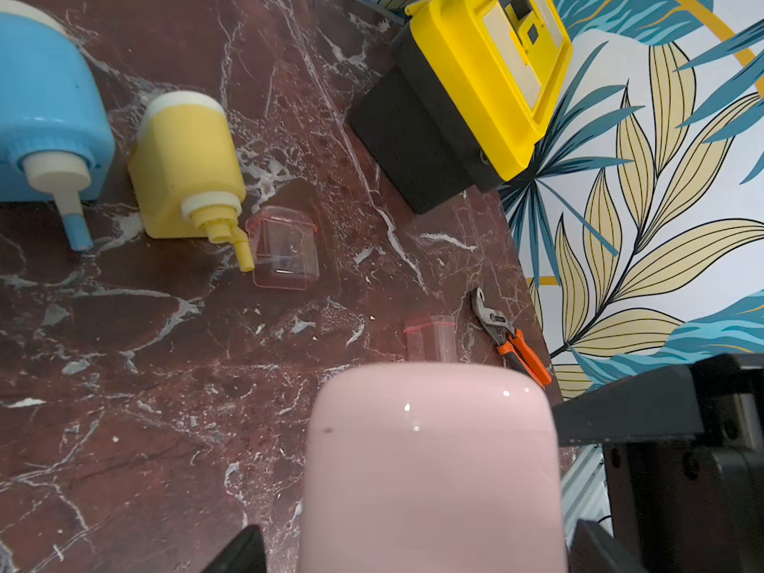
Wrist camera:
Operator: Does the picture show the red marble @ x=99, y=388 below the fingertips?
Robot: no
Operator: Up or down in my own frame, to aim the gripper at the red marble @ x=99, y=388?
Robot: down
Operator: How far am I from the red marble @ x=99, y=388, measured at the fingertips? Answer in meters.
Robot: 0.251 m
